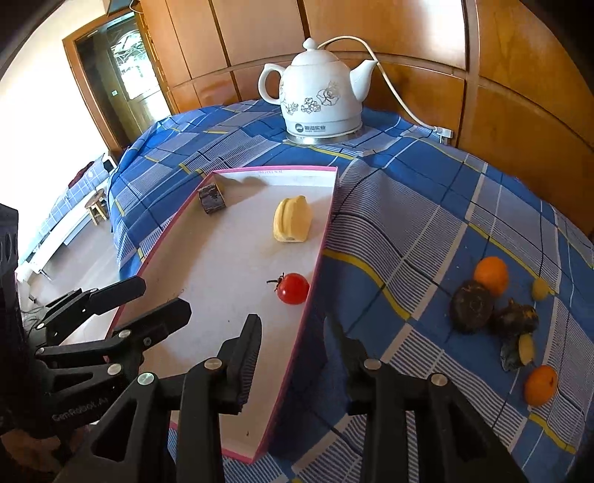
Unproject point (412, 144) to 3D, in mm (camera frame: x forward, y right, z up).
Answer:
(320, 209, 200)

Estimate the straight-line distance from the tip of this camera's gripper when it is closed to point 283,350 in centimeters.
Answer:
5.4

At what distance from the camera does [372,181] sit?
0.257 meters

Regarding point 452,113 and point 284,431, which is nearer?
point 284,431

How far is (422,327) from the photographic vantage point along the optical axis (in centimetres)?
16.4

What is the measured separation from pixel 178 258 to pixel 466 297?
0.999ft

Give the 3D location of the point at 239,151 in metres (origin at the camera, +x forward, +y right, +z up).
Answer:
(0.391, -0.100, 0.204)

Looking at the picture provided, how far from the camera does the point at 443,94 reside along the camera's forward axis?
0.911 feet

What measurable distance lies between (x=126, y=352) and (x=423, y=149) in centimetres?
45.0

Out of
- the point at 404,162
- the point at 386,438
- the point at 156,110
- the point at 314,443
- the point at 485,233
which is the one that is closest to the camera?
the point at 386,438

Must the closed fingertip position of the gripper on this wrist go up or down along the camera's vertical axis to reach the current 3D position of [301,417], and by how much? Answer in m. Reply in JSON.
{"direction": "down", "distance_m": 0.074}

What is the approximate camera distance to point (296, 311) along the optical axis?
189mm

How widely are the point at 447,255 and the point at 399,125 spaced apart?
1.133ft

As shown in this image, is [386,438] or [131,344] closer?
[386,438]

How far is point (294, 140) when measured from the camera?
1.269 ft

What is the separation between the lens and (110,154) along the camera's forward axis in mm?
1588

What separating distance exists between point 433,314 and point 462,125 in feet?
1.312

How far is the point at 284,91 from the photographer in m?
0.319

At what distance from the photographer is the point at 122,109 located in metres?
2.484

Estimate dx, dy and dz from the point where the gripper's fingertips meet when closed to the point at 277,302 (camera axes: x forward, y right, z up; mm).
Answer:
(67, -14, -1)

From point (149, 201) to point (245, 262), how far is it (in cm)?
27.5

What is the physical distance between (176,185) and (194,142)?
27.0cm

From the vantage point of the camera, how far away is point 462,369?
134mm

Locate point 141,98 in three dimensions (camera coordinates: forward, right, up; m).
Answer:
(2.628, -2.685, 2.870)

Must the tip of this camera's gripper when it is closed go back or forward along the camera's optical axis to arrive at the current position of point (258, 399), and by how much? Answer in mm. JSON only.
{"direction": "forward", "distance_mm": 20}

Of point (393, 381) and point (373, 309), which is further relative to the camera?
point (373, 309)

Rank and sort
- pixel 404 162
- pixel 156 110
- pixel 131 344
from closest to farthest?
1. pixel 131 344
2. pixel 404 162
3. pixel 156 110
